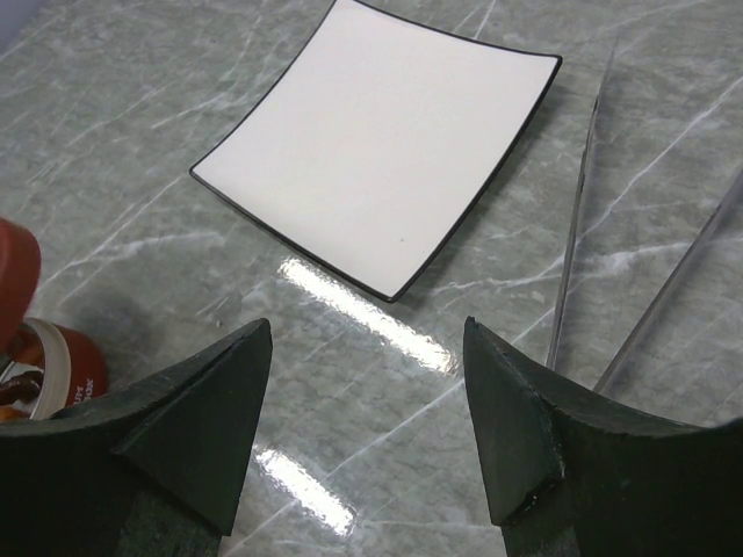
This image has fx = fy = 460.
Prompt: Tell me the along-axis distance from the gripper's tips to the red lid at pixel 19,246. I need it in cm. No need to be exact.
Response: roughly 11 cm

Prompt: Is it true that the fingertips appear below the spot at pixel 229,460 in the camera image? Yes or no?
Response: no

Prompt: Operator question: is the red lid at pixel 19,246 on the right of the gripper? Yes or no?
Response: no

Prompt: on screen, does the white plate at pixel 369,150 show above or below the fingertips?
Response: above

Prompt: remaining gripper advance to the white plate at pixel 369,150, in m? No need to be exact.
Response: roughly 0.22 m

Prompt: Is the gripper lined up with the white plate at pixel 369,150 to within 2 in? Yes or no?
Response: no

